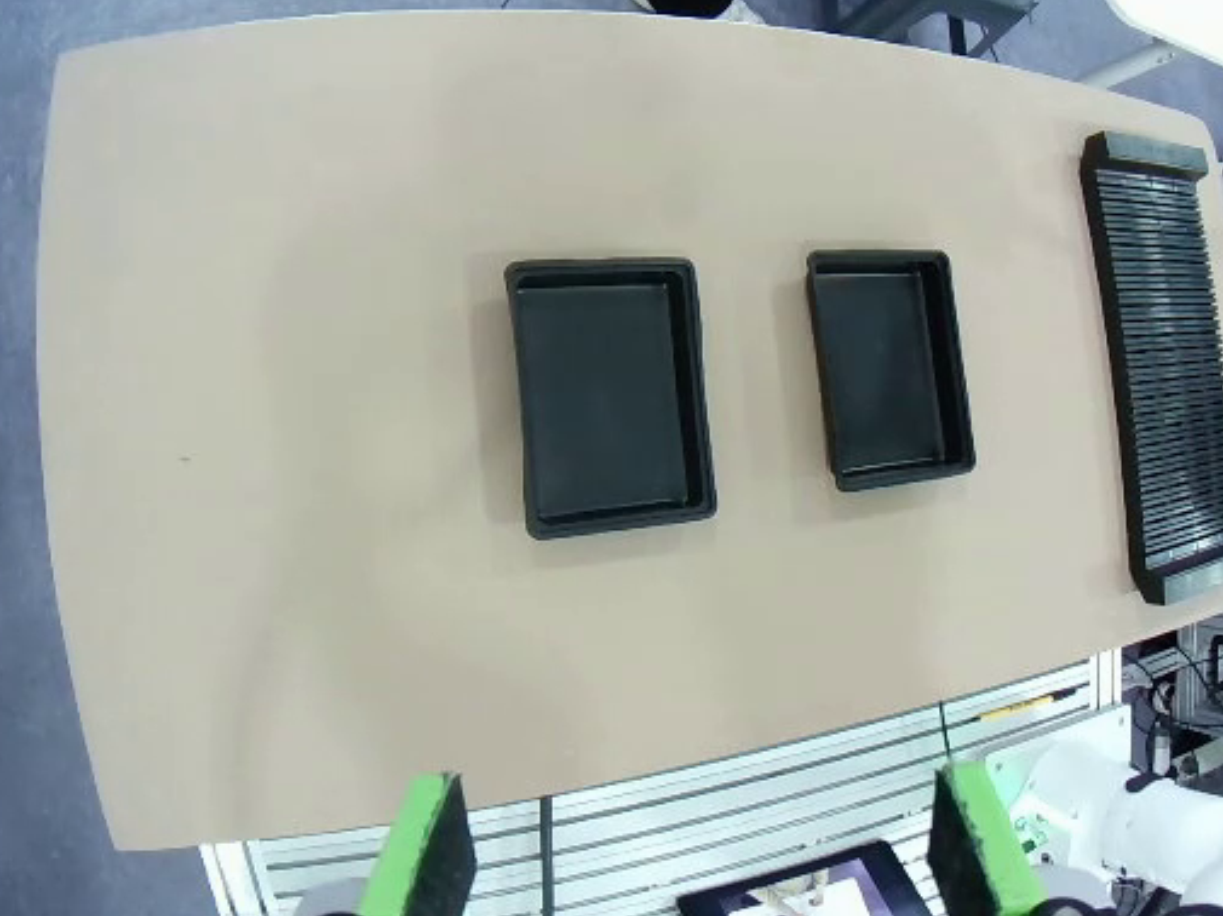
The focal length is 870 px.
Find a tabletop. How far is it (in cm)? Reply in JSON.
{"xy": [291, 413], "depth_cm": 54.7}
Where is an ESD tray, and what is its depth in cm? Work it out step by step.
Pixel: (609, 388)
Endpoints: (598, 260), (622, 530)
Size in pixels = √((622 − 598)² + (530 − 260)²) = 271 px
True size ≈ 19.1 cm
Distance = focal length × true size ÷ size in pixels = 870 × 19.1 ÷ 271 = 61.3 cm
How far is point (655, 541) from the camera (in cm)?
64.6
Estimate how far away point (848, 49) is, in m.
0.685
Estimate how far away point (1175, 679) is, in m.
1.934
